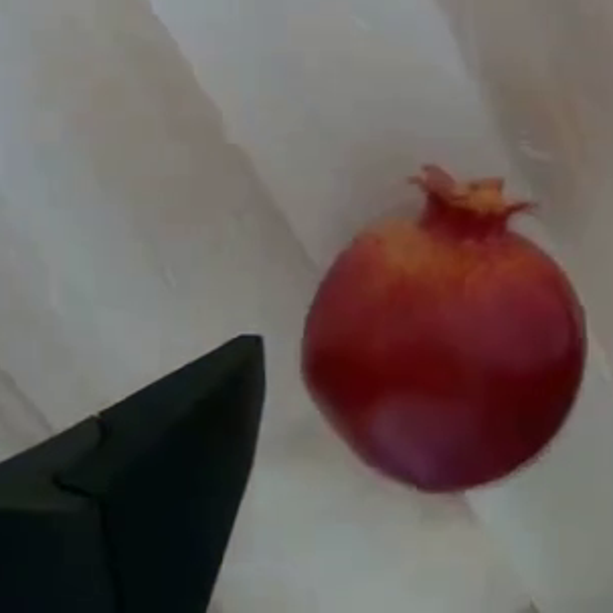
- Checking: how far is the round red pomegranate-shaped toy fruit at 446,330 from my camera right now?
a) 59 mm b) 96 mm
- b)
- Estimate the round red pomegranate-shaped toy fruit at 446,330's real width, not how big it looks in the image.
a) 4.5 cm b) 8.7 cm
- a)
